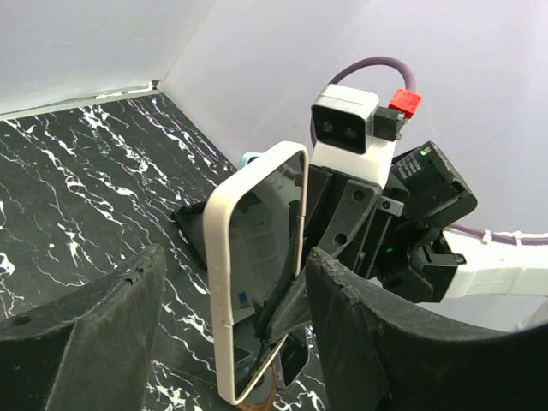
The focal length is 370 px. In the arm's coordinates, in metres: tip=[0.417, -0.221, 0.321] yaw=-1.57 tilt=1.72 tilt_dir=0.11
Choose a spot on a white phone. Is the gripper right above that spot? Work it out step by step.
White phone: at (255, 205)
Going straight down, the gripper lands at: (225, 261)
Gap right in the image ≈ 0.003 m
Gap up in the image ≈ 0.022 m
Image right, in the arm's axes = (cos(yaw), sin(yaw)) = (cos(-1.57), sin(-1.57)) = (0.001, -1.000)
Image up, in the arm's axes = (-sin(yaw), cos(yaw)) = (1.000, 0.001)
Move = gap right * image right + gap up * image up = 0.003 * (0.001, -1.000) + 0.022 * (1.000, 0.001) = (0.022, -0.003) m
Goal = tip + move = (0.417, -0.221) + (0.022, -0.003) = (0.439, -0.224) m
Distance to move = sqrt(0.022^2 + (-0.003)^2) = 0.022 m
Lined up (within 0.02 m)? 0.022 >= 0.02, so no
